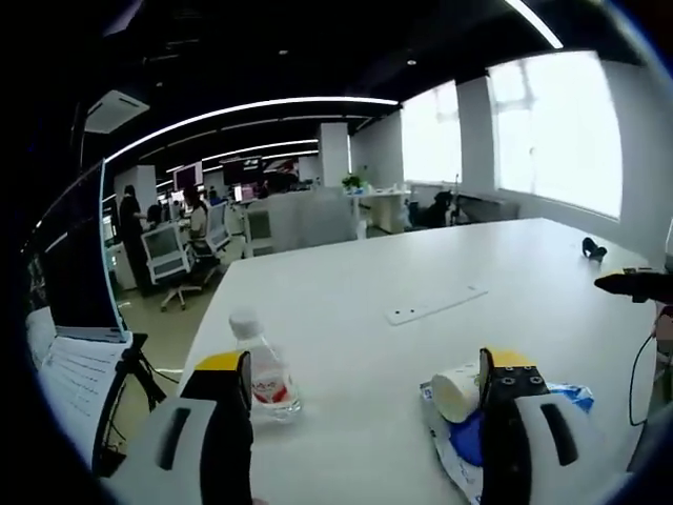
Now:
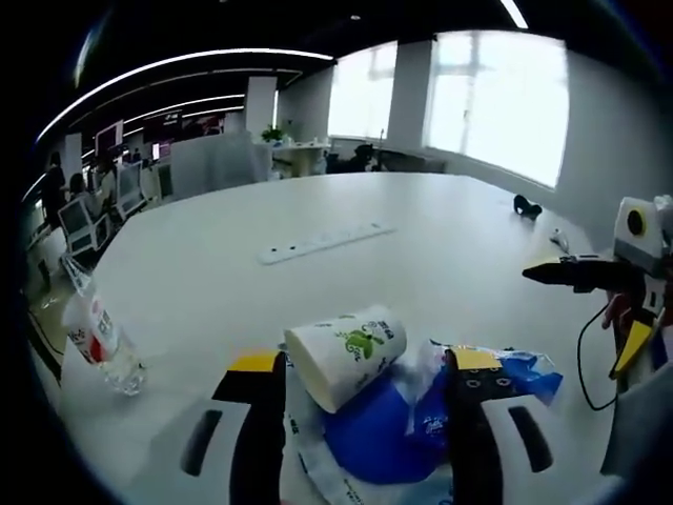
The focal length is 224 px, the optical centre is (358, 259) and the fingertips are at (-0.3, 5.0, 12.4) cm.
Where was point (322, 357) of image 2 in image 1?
[464, 389]
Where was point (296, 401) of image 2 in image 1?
[433, 418]
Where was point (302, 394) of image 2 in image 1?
[436, 413]
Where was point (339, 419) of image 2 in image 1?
[460, 427]
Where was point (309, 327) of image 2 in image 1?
[452, 373]
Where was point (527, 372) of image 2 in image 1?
[572, 398]
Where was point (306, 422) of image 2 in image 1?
[440, 430]
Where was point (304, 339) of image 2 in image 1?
[453, 379]
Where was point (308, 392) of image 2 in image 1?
[440, 412]
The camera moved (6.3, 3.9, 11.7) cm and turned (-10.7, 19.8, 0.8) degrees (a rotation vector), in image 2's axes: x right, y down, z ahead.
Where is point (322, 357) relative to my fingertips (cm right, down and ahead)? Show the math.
Match in image 1: (464, 389)
Lens distortion: too large to triangulate
Depth ≈ 12.9 cm
Right of the camera ≈ -2.2 cm
Down from the camera ≈ 6.1 cm
Offset = (right, down, depth) − fingertips = (-2.2, 6.1, 12.9) − (-0.3, 5.0, 12.4) = (-1.9, 1.1, 0.5) cm
Between the fingers? maybe
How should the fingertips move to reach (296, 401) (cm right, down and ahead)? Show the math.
Match in image 1: (433, 418)
Lens distortion: too large to triangulate
Depth ≈ 15.3 cm
Right of the camera ≈ -5.2 cm
Down from the camera ≈ 11.8 cm
Offset = (right, down, depth) − fingertips = (-5.2, 11.8, 15.3) − (-0.3, 5.0, 12.4) = (-4.9, 6.8, 2.9) cm
Between the fingers? no
